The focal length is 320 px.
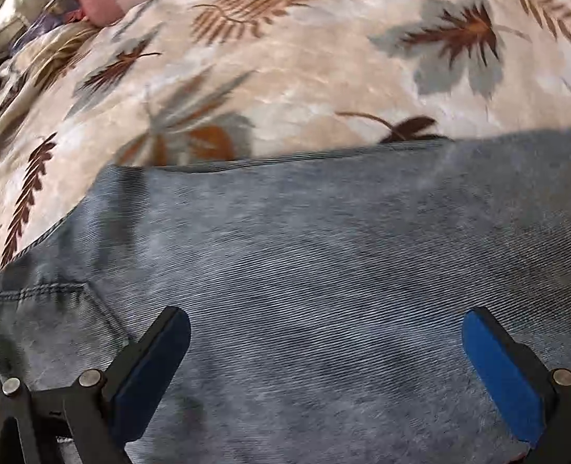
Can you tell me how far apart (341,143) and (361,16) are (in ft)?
0.51

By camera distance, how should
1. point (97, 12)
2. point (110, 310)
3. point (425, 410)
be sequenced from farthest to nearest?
point (97, 12) > point (110, 310) > point (425, 410)

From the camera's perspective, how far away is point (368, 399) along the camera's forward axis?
0.400 feet

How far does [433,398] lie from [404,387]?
0.55 inches

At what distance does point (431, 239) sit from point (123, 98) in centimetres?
31.2

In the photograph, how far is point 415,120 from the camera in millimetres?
186

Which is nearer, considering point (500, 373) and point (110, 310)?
point (500, 373)

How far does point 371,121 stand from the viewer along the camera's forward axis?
0.20 m

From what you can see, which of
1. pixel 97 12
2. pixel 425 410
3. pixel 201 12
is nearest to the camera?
pixel 425 410

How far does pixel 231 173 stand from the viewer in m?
0.19

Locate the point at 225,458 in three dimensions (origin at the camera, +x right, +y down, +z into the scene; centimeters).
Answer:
(-3.3, 11.2, 12.9)

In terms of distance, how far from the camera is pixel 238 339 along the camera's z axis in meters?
0.15

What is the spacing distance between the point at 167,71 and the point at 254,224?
0.22m

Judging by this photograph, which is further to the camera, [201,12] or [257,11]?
[201,12]

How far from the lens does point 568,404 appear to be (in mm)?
45

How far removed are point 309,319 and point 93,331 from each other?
5.26 inches

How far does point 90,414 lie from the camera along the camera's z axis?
0.06 meters

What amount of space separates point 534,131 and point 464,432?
0.19 metres

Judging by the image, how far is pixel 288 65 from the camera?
0.23 m

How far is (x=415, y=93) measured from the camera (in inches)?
7.67

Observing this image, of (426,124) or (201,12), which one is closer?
(426,124)

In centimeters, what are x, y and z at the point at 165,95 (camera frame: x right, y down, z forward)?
(-11.4, -12.2, 26.2)

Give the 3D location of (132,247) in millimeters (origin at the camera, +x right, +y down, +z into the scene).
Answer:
(-96, 10, 184)
